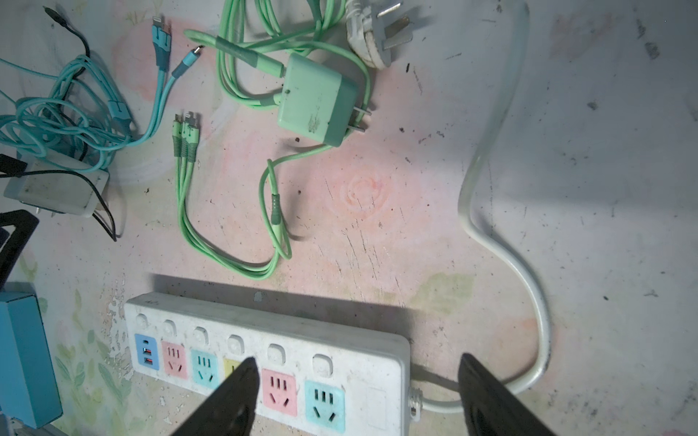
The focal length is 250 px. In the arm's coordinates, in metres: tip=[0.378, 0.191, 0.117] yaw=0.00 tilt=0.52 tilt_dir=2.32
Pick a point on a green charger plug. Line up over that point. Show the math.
Green charger plug: at (318, 94)
Spot straight below the gripper: (400, 285)
Gap right in the image ≈ -0.045 m
Gap up in the image ≈ 0.123 m
Image right, in the arm's axes = (cos(yaw), sin(yaw)) = (cos(0.00), sin(0.00)) = (1.000, 0.000)
Image up, in the arm's axes = (-sin(yaw), cos(yaw)) = (0.000, 1.000)
Move = gap right × image right + gap up × image up = -0.045 × (1.000, 0.000) + 0.123 × (0.000, 1.000) = (-0.045, 0.123) m
Goal = tip + move = (0.378, 0.191) + (-0.045, 0.123) = (0.333, 0.314) m
Length of the move = √((-0.045)² + 0.123²) = 0.131 m
Lined up before moving (within 0.02 m)? 0.131 ≥ 0.02, so no
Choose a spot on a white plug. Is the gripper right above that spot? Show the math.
White plug: at (372, 38)
Spot straight below the gripper: (400, 285)
Gap right in the image ≈ -0.013 m
Gap up in the image ≈ 0.152 m
Image right, in the arm's axes = (cos(yaw), sin(yaw)) = (cos(0.00), sin(0.00)) = (1.000, 0.000)
Image up, in the arm's axes = (-sin(yaw), cos(yaw)) = (0.000, 1.000)
Move = gap right × image right + gap up × image up = -0.013 × (1.000, 0.000) + 0.152 × (0.000, 1.000) = (-0.013, 0.152) m
Goal = tip + move = (0.378, 0.191) + (-0.013, 0.152) = (0.365, 0.343) m
Length of the move = √((-0.013)² + 0.152²) = 0.153 m
Lined up (within 0.02 m)? 0.153 ≥ 0.02, so no
